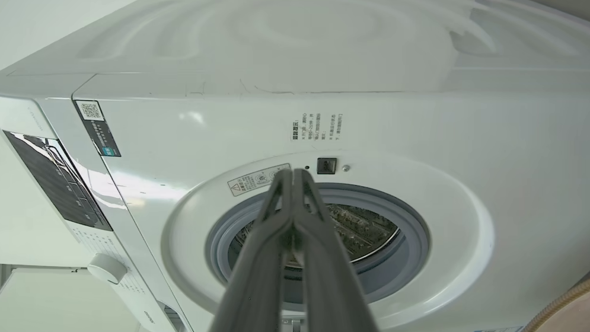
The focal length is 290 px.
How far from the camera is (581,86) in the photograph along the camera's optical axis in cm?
27.2

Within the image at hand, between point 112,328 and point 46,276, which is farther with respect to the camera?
point 46,276

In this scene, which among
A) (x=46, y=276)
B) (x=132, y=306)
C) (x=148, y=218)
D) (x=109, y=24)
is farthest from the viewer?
(x=46, y=276)

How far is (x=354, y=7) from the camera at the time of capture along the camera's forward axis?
21.98 inches

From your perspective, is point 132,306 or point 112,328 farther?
point 112,328

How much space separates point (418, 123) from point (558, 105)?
5.16 inches

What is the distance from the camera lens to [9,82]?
0.922ft

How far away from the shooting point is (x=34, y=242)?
4.228 ft

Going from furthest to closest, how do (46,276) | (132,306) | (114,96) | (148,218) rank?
(46,276)
(132,306)
(148,218)
(114,96)

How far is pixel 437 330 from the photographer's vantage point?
59.6 cm

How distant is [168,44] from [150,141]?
0.498 feet

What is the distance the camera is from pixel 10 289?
126.7 centimetres

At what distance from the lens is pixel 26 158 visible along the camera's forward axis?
320 mm

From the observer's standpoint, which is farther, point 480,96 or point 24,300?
point 24,300

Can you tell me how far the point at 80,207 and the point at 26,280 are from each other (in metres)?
1.446

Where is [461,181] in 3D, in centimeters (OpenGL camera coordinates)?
(18.4, -1.7, -32.6)

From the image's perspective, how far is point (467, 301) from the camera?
0.512 meters

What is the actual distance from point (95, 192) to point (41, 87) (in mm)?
128

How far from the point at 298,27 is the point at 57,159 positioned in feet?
1.158

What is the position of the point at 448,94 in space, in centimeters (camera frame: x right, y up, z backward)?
(13.7, 6.4, -26.1)

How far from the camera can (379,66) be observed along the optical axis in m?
0.307

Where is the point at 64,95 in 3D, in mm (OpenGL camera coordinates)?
(-213, 66, -262)

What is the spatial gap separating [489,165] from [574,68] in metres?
0.140
